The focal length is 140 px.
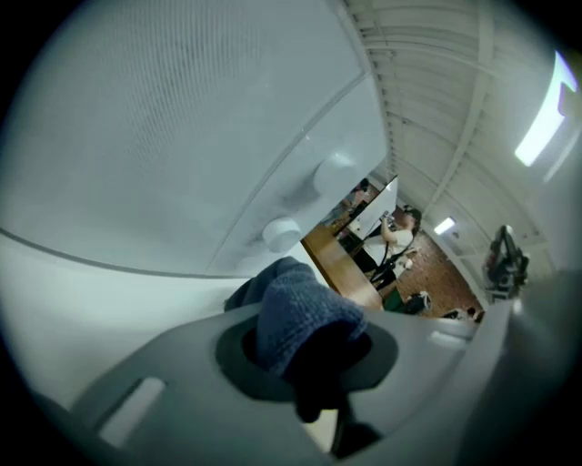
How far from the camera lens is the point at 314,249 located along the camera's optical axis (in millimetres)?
555

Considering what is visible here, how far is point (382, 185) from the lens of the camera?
413.0 cm

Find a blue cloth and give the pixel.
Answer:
(299, 311)

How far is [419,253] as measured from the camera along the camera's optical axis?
10.244 ft

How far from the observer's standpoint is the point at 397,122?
1.703 meters

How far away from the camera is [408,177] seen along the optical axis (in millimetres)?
2743

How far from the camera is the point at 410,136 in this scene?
68.24 inches

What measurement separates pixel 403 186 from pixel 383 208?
96.80 inches

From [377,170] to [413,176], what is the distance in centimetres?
134.0

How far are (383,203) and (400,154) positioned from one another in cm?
188.8

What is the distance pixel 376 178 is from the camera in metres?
4.248

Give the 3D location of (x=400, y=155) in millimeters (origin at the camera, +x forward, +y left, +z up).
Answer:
(2393, -2339, 1715)

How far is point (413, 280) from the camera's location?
302.2 cm

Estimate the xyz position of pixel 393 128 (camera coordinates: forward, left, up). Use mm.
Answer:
(1931, -1869, 1983)
